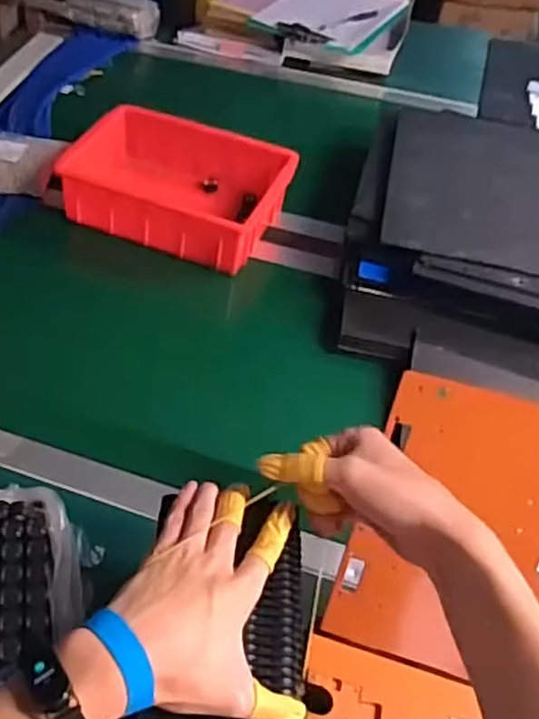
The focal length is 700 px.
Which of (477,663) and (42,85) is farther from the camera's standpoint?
(42,85)

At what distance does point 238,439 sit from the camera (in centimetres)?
111.8

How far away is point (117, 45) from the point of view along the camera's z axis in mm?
1321

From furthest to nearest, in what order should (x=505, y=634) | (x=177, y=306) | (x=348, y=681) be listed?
1. (x=177, y=306)
2. (x=348, y=681)
3. (x=505, y=634)

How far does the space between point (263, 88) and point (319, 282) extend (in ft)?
1.739

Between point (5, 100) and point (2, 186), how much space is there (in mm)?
287

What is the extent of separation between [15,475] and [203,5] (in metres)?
1.047

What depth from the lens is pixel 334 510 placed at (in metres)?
0.486

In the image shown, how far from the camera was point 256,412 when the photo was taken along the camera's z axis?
1109 millimetres

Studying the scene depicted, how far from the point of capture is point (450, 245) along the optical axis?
0.926 meters

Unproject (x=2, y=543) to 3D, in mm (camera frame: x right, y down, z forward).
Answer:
(-250, 174, 614)

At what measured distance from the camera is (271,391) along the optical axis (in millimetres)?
1098

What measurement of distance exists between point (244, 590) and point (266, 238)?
69.1cm

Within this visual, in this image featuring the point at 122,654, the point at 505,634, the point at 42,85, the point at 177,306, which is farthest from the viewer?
the point at 42,85

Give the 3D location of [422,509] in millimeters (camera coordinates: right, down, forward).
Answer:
(89, 93, 447)

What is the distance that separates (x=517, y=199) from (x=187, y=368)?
506 mm

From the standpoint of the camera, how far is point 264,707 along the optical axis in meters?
0.413

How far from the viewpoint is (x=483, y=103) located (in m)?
1.354

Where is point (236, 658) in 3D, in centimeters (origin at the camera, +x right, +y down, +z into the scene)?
(-2.1, 18.2, 41.7)

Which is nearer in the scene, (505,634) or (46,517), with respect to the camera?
(505,634)

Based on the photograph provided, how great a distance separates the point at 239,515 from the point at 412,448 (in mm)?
166

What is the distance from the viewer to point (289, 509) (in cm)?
49.9

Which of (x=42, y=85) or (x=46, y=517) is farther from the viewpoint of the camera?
(x=42, y=85)
